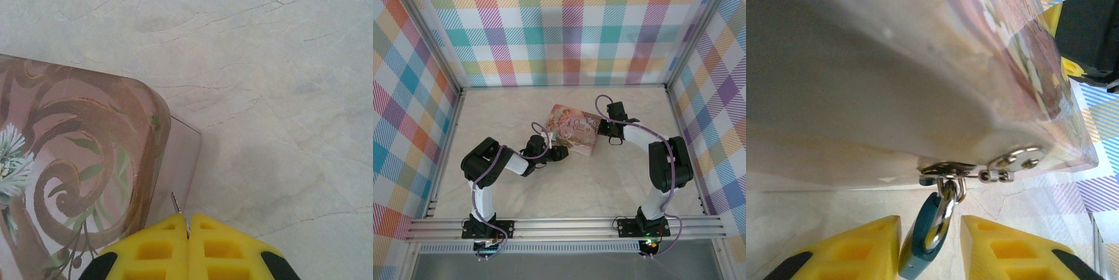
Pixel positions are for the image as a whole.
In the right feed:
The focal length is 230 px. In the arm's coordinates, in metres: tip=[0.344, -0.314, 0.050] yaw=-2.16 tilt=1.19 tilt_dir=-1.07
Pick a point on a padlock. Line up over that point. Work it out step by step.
Padlock: pixel (921, 248)
Going straight down, the gripper lands at: (930, 227)
Offset right in the picture: about -0.009 m
Offset up in the picture: about -0.008 m
Picture right, in the arm's axes = (cos(yaw), sin(yaw)) = (cos(-2.16), sin(-2.16)) = (-0.556, -0.831)
Picture up, in the arm's axes = (-sin(yaw), cos(yaw)) = (0.831, -0.556)
Move = offset right * picture right + offset up * picture up = -0.009 * (-0.556, -0.831) + (-0.008) * (0.831, -0.556) = (-0.002, 0.012) m
Target = tip + move = (0.344, -0.314) + (-0.002, 0.012) = (0.342, -0.302) m
Length of the move = sqrt((-0.002)^2 + 0.012^2) = 0.012 m
Lined up to begin with (within 0.02 m)? 0.012 < 0.02, so yes
